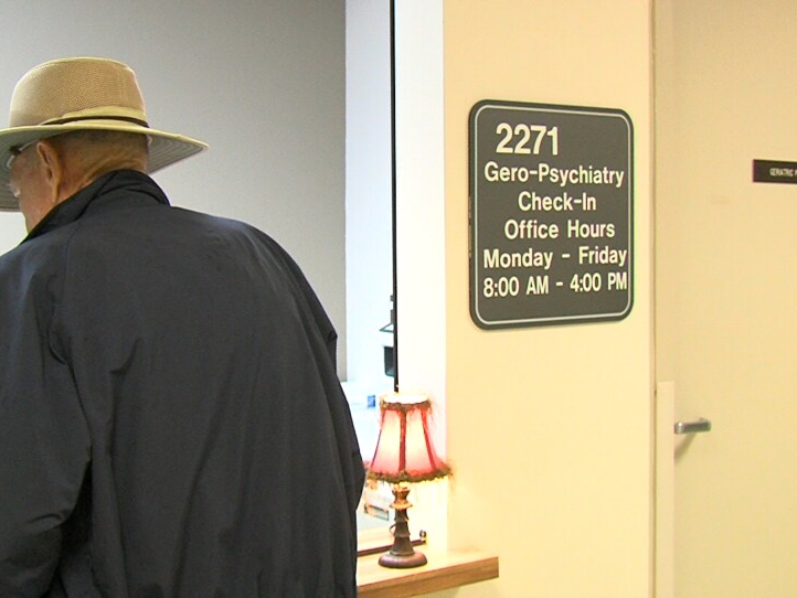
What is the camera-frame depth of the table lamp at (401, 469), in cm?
204.7
